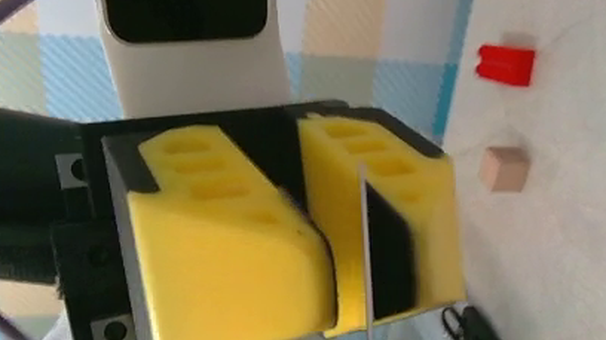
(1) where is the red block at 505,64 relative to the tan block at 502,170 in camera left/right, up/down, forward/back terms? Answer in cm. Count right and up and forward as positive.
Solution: 0, 9, 0
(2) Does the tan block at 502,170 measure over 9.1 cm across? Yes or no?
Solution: no
